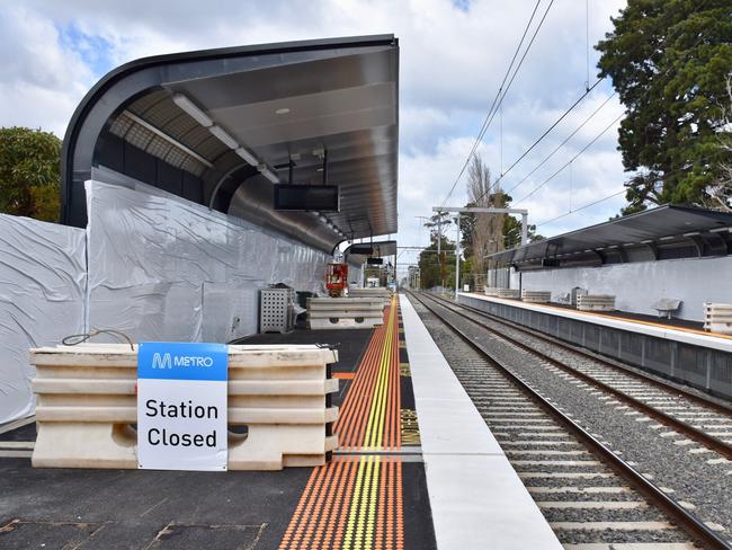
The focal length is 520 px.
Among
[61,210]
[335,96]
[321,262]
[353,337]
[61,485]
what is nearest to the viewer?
[61,485]

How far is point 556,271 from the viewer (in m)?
30.1

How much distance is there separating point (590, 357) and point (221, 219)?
33.1 ft

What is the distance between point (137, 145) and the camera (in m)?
9.38

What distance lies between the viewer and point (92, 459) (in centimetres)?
435

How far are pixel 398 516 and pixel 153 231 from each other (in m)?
6.74

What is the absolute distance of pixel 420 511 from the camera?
3537 millimetres

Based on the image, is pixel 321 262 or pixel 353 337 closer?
pixel 353 337

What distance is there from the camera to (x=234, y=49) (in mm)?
7527

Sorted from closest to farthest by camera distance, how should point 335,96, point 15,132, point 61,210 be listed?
point 61,210
point 335,96
point 15,132

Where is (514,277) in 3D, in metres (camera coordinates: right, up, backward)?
(11.71, -0.22, -41.25)

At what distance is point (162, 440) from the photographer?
4324mm

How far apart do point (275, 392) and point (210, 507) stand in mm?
1023

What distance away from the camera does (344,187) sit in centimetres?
2022

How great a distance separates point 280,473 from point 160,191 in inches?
258

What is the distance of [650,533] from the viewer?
3762 mm

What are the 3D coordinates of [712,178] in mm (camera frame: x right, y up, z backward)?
(15062, 4188, -22688)

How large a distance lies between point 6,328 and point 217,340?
6558mm

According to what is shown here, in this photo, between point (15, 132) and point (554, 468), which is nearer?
point (554, 468)

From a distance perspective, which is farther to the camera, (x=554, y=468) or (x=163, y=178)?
(x=163, y=178)

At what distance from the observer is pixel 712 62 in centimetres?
2334

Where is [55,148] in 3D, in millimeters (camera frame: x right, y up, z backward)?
(-12026, 4911, -20219)

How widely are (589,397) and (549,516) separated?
543cm
